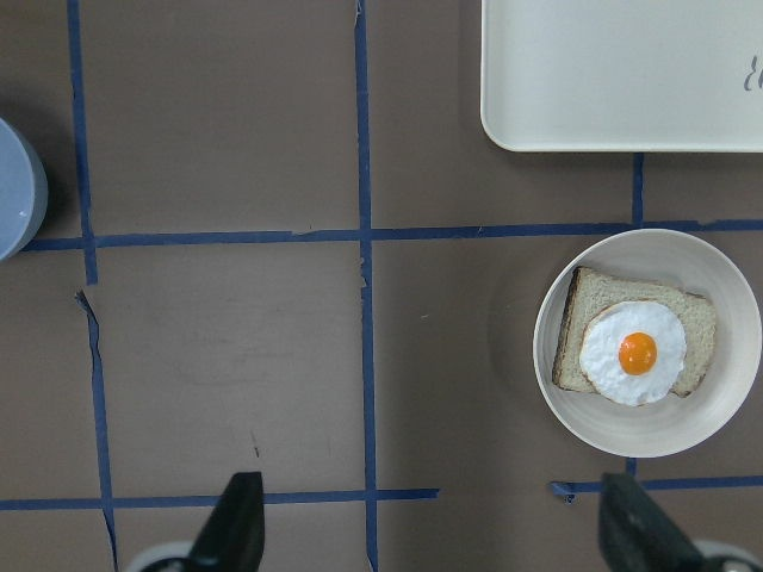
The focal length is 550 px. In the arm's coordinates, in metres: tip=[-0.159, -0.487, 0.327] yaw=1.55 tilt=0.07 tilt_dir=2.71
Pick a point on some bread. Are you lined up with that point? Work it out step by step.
Bread: at (594, 291)
Going straight down, the gripper lands at: (392, 333)
Offset right in the image: about 0.172 m
Offset up in the image: about 0.036 m
Image right, in the arm's axes = (cos(yaw), sin(yaw)) = (cos(1.55), sin(1.55)) = (0.021, 1.000)
Image up, in the arm's axes = (-sin(yaw), cos(yaw)) = (-1.000, 0.021)
Move = offset right * image right + offset up * image up = 0.172 * (0.021, 1.000) + 0.036 * (-1.000, 0.021) = (-0.032, 0.173) m
Target = tip + move = (-0.159, -0.487) + (-0.032, 0.173) = (-0.191, -0.314) m
Length of the move = sqrt((-0.032)^2 + 0.173^2) = 0.176 m
Lined up (within 0.02 m)? 0.176 >= 0.02, so no
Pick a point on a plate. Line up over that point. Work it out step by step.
Plate: at (669, 426)
Going straight down, the gripper lands at: (392, 333)
Offset right in the image: about 0.246 m
Offset up in the image: about -0.087 m
Image right, in the arm's axes = (cos(yaw), sin(yaw)) = (cos(1.55), sin(1.55)) = (0.021, 1.000)
Image up, in the arm's axes = (-sin(yaw), cos(yaw)) = (-1.000, 0.021)
Move = offset right * image right + offset up * image up = 0.246 * (0.021, 1.000) + (-0.087) * (-1.000, 0.021) = (0.092, 0.244) m
Target = tip + move = (-0.159, -0.487) + (0.092, 0.244) = (-0.067, -0.243) m
Length of the move = sqrt(0.092^2 + 0.244^2) = 0.261 m
Lined up before moving (within 0.02 m)? 0.261 >= 0.02, so no
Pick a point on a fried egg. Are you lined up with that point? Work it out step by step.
Fried egg: at (634, 342)
Going straight down, the gripper lands at: (392, 333)
Offset right in the image: about 0.203 m
Offset up in the image: about -0.008 m
Image right, in the arm's axes = (cos(yaw), sin(yaw)) = (cos(1.55), sin(1.55)) = (0.021, 1.000)
Image up, in the arm's axes = (-sin(yaw), cos(yaw)) = (-1.000, 0.021)
Move = offset right * image right + offset up * image up = 0.203 * (0.021, 1.000) + (-0.008) * (-1.000, 0.021) = (0.012, 0.203) m
Target = tip + move = (-0.159, -0.487) + (0.012, 0.203) = (-0.147, -0.284) m
Length of the move = sqrt(0.012^2 + 0.203^2) = 0.203 m
Lined up (within 0.02 m)? 0.203 >= 0.02, so no
